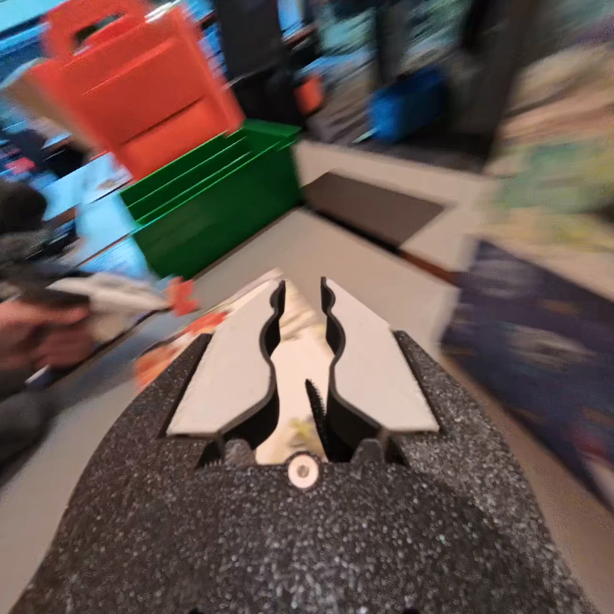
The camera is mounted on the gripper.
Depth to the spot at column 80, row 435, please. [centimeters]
28.6cm.

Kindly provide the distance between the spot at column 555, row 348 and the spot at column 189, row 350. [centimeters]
17.7cm.

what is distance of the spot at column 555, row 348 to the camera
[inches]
5.3in.

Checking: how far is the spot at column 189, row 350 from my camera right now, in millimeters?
86mm.

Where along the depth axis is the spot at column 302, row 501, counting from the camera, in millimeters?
48mm.

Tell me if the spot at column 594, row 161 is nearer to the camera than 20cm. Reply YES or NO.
YES.

